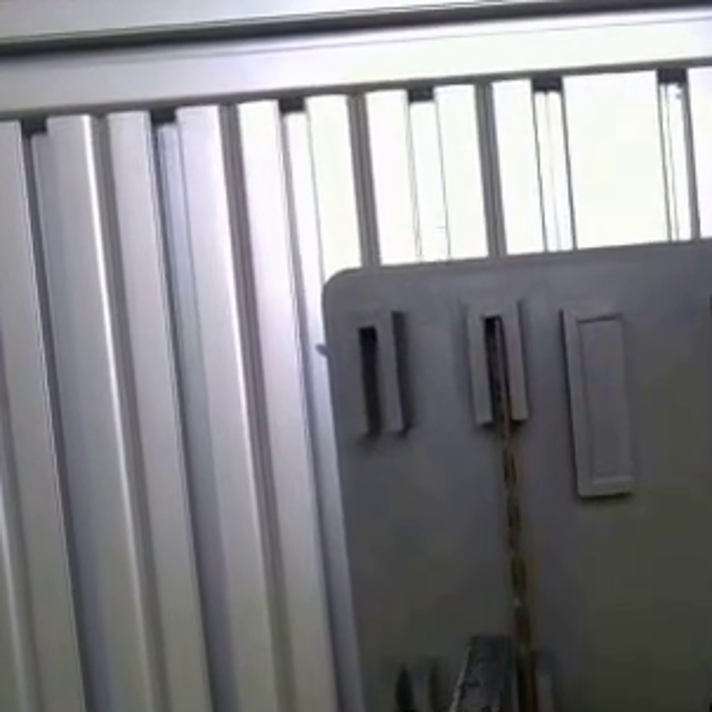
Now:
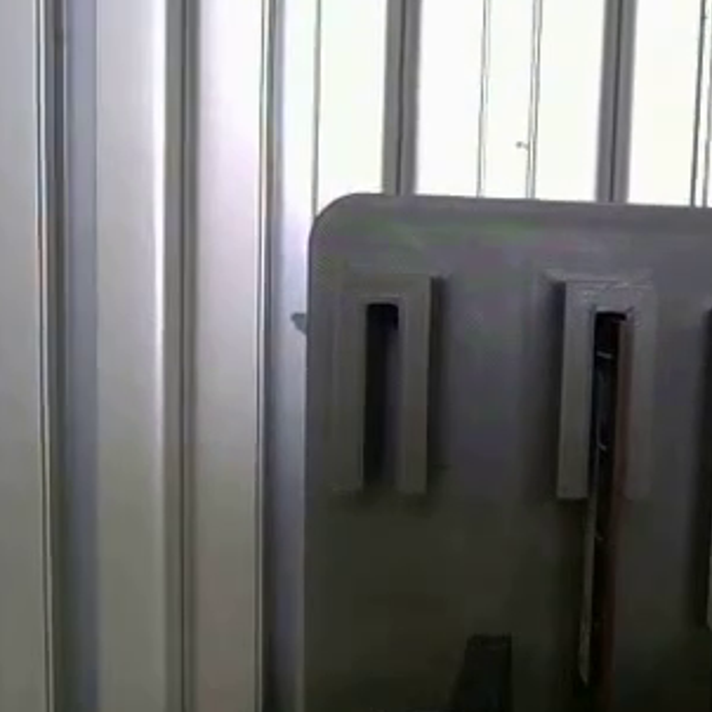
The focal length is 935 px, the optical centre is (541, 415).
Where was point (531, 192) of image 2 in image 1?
[449, 256]
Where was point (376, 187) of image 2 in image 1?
[357, 264]
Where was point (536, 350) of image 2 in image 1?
[460, 346]
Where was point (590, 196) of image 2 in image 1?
[484, 254]
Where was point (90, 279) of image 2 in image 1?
[197, 339]
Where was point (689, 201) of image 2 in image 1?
[542, 249]
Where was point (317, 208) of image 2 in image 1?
[324, 280]
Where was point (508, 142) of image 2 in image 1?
[432, 227]
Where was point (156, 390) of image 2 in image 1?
[242, 400]
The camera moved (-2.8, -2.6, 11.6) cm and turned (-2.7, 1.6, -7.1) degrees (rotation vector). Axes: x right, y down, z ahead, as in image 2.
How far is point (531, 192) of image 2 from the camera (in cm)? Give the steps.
In image 1: (449, 256)
Lens distortion: small
Without the rotation = (449, 256) rotated by (2.7, -1.6, 7.1) degrees = (445, 198)
Shift in x = 445 - 531 = -86 px
Pixels from centre = 445 - 541 = -96 px
Depth = (focal length * move right - pixels from centre * move ahead) / shift = (935 * (-2.8) - (-96) * 11.6) / (-86) = (-2618 - (-1113.6)) / (-86) = -1504.4 / (-86) = 17.5 cm
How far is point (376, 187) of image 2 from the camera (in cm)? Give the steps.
In image 1: (357, 264)
Lens distortion: small
Without the rotation = (357, 264) rotated by (2.7, -1.6, 7.1) degrees = (351, 194)
Shift in x = 351 - 376 = -25 px
Pixels from centre = 351 - 541 = -190 px
Depth = (focal length * move right - pixels from centre * move ahead) / shift = (935 * (-2.8) - (-190) * 11.6) / (-25) = (-2618 - (-2204)) / (-25) = -414 / (-25) = 16.6 cm
